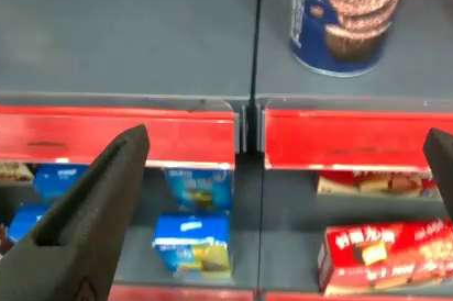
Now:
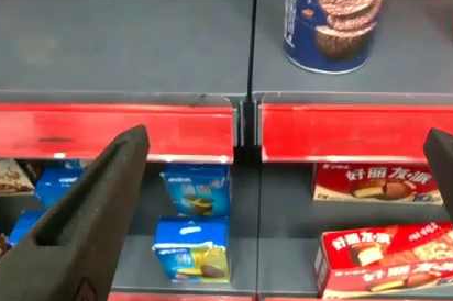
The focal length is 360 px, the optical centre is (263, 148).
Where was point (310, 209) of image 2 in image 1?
[314, 202]
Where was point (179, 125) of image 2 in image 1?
[178, 131]
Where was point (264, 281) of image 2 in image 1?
[266, 275]
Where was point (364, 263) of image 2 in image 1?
[368, 261]
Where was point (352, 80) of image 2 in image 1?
[363, 84]
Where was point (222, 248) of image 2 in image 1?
[223, 245]
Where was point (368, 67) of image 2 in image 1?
[381, 69]
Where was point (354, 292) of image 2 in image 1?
[357, 290]
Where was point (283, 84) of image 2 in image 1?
[289, 87]
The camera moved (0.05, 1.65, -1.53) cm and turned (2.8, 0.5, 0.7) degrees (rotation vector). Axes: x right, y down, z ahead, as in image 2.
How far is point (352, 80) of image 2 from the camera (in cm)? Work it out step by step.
Match in image 1: (363, 84)
Lens distortion: small
Without the rotation = (363, 84) rotated by (-2.8, -0.5, -0.7) degrees = (358, 101)
Parallax in y = 101 - 80 = 21 px
Pixels from centre = 101 - 148 = -47 px
Depth = (focal length * move down - pixels from centre * move ahead) / parallax = (360 * 1.65 - (-47) * (-1.53)) / 21 = (594 - 71.91) / 21 = 522.09 / 21 = 24.9 cm
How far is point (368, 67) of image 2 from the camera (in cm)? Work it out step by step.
Match in image 1: (381, 69)
Lens distortion: small
Without the rotation = (381, 69) rotated by (-2.8, -0.5, -0.7) degrees = (376, 86)
Parallax in y = 86 - 67 = 19 px
Pixels from centre = 86 - 148 = -62 px
Depth = (focal length * move down - pixels from centre * move ahead) / parallax = (360 * 1.65 - (-62) * (-1.53)) / 19 = (594 - 94.86) / 19 = 499.14 / 19 = 26.3 cm
